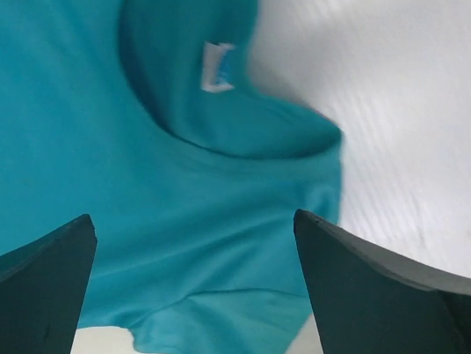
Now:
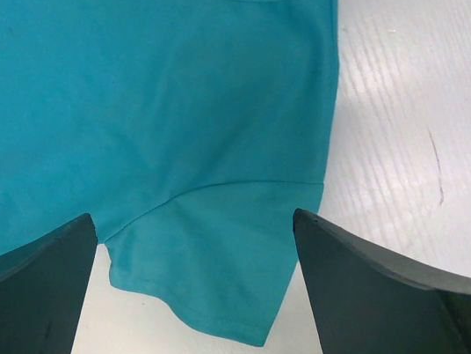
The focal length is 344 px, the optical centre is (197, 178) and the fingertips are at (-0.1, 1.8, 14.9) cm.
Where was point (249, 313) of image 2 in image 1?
out of view
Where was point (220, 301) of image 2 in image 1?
out of view
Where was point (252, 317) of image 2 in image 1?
out of view
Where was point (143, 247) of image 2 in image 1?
[162, 327]
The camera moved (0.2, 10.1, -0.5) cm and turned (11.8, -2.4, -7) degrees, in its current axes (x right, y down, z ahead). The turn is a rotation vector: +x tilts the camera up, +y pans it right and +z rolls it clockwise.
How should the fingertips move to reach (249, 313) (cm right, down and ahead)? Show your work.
In image 1: out of view, so can't triangulate
Estimated depth ≈ 26.4 cm
Right of the camera = (x - centre x) × depth / focal length = (249 - 197) × 26.4 / 344 = 4.0 cm
Down from the camera = (y - centre y) × depth / focal length = (313 - 178) × 26.4 / 344 = 10.4 cm
From the fingertips = (right, down, depth) - fingertips = (4.0, 10.4, 26.4) - (-0.1, 1.8, 14.9) = (4.1, 8.6, 11.5) cm
Between the fingers? no
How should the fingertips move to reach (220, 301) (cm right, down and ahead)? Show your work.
In image 1: out of view, so can't triangulate
Estimated depth ≈ 26.7 cm
Right of the camera = (x - centre x) × depth / focal length = (220 - 197) × 26.7 / 344 = 1.8 cm
Down from the camera = (y - centre y) × depth / focal length = (301 - 178) × 26.7 / 344 = 9.5 cm
From the fingertips = (right, down, depth) - fingertips = (1.8, 9.5, 26.7) - (-0.1, 1.8, 14.9) = (1.9, 7.7, 11.8) cm
Between the fingers? no
